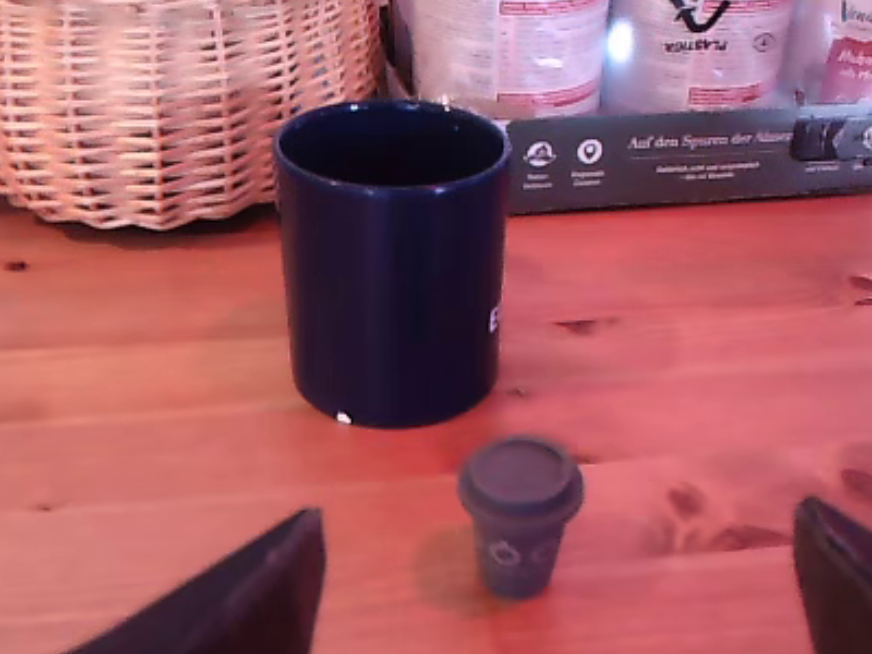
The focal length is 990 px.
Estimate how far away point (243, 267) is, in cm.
45.5
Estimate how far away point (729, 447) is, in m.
0.361
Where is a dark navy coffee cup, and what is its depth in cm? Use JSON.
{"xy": [400, 210], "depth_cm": 31.4}
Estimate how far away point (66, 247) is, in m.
0.461
